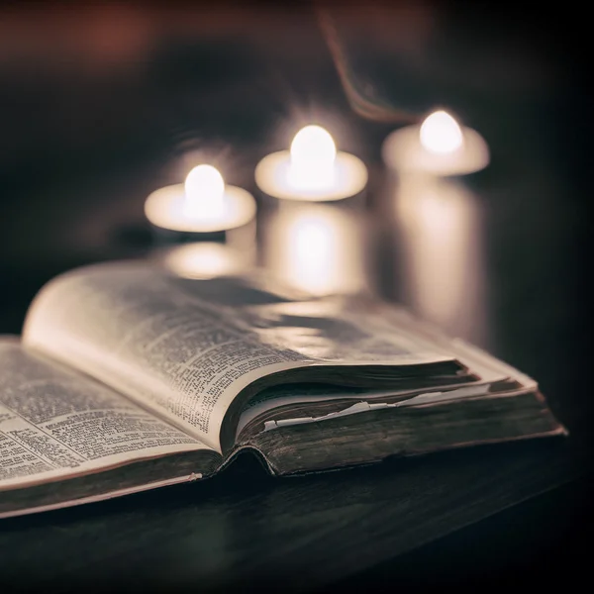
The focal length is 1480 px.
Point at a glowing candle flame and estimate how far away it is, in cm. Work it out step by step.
Location: (312, 159)
Opposite edges: (309, 189), (315, 126)
Span in the image = sqrt((315 - 309)**2 + (189 - 126)**2) = 63 px
True span ~ 2.4 cm
Depth = focal length * true span / span in the image = 1480 * 2.4 / 63 = 56.4 cm
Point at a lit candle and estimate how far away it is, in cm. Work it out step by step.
Location: (311, 170)
Opposite edges: (255, 169), (366, 170)
Span in the image = sqrt((366 - 255)**2 + (170 - 169)**2) = 111 px
True span ~ 4.3 cm
Depth = focal length * true span / span in the image = 1480 * 4.3 / 111 = 57.3 cm
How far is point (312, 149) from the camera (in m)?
0.56
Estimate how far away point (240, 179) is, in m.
0.59
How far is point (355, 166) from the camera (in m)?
0.60
